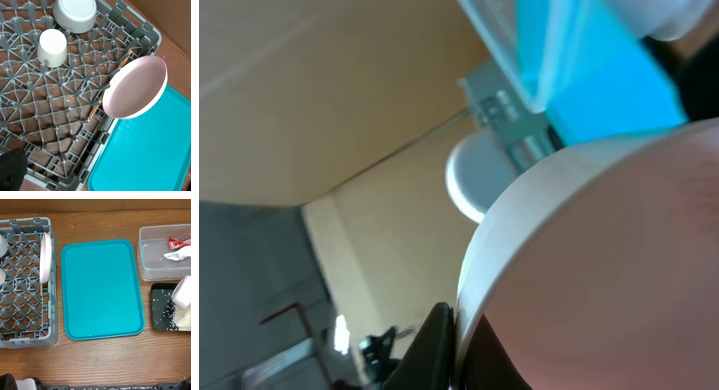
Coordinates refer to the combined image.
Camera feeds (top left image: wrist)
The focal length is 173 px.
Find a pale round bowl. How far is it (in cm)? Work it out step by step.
Pixel: (76, 13)
Edges: (54, 16), (95, 16)
Size in the image = 95 - 54 = 41 px
Physical size ~ 10.8 cm
Distance from the camera = focal length * physical size / size in the image = 173 * 10.8 / 41 = 45.6 cm
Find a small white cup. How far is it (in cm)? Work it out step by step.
Pixel: (52, 47)
Edges: (37, 48), (66, 48)
Size in the image = 66 - 37 = 29 px
Physical size ~ 6.4 cm
Distance from the camera = focal length * physical size / size in the image = 173 * 6.4 / 29 = 38.2 cm
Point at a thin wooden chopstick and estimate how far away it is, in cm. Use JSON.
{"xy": [94, 112], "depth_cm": 49.1}
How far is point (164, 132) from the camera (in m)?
0.583
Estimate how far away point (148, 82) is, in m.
0.403
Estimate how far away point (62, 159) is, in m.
0.455
